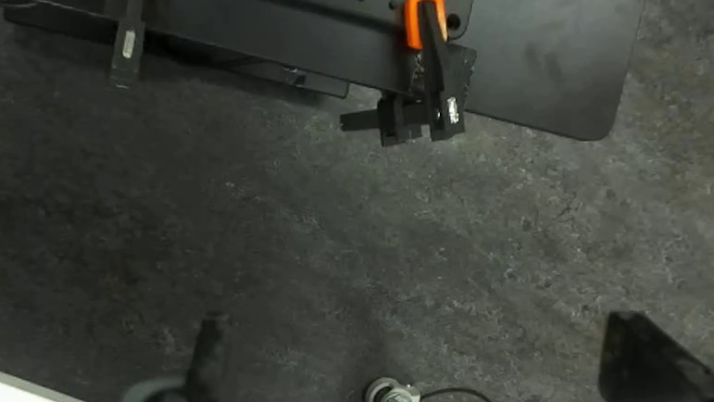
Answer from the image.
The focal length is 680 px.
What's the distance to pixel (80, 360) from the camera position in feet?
4.1 ft, roughly.
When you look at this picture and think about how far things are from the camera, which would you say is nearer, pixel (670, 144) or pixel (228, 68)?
Pixel (228, 68) is nearer.
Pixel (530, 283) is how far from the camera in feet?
Its depth is about 4.9 ft.
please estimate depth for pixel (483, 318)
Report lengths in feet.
Roughly 4.9 ft from the viewpoint.
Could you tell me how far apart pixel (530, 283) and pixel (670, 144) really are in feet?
1.4 ft or so.
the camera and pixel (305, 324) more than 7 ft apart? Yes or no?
No.
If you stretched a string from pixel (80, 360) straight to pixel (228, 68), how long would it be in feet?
roughly 2.1 ft
